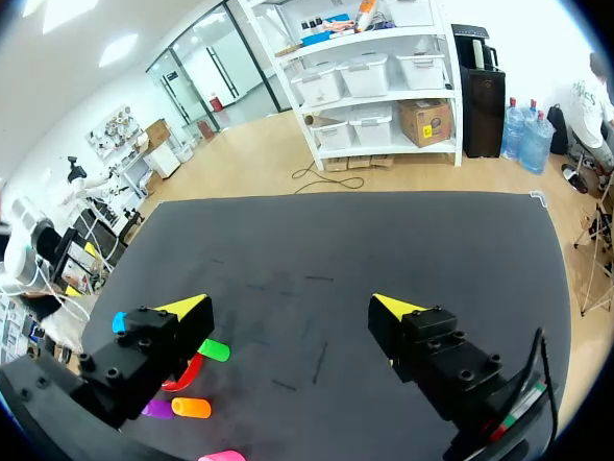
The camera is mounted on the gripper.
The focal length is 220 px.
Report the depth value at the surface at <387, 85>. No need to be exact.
Roughly 1019 mm

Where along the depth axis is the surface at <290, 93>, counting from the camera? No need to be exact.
Roughly 1262 mm

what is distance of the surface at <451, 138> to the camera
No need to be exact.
Roughly 1157 mm

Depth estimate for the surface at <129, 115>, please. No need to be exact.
Roughly 2699 mm

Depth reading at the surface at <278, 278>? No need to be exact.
Roughly 345 mm

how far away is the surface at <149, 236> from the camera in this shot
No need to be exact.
Roughly 619 mm

